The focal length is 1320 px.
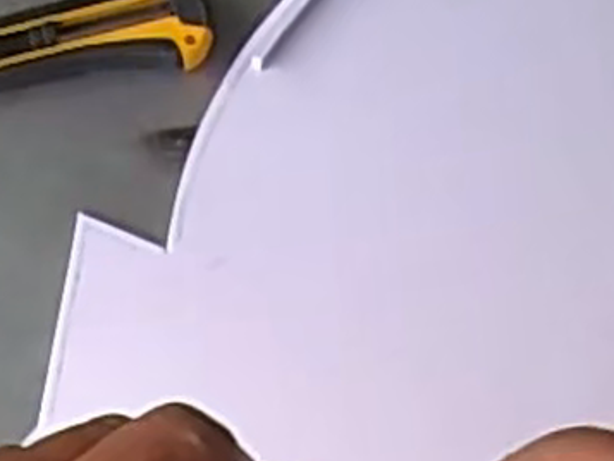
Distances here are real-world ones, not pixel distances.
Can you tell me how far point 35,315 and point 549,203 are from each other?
23.1cm

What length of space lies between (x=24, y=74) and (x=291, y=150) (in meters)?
0.12

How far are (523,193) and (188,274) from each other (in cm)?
15.4

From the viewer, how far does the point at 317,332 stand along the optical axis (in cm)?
57.6

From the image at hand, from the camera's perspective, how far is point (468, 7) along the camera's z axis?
61.0cm

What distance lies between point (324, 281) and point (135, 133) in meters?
0.10

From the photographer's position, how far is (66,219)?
0.57m

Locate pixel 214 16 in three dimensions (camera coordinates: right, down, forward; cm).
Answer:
(-4.3, -9.7, 61.3)

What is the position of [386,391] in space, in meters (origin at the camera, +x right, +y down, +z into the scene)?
(0.033, 0.069, 0.578)

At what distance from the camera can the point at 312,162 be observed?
589mm

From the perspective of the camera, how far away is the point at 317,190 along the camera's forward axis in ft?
1.93

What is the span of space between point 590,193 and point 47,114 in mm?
243

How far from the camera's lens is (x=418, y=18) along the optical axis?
23.82 inches

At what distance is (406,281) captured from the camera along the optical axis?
58.9 cm

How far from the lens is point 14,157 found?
0.57 meters

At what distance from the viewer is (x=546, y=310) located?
23.65 inches

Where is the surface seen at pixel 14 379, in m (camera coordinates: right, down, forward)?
(-0.122, 0.062, 0.542)
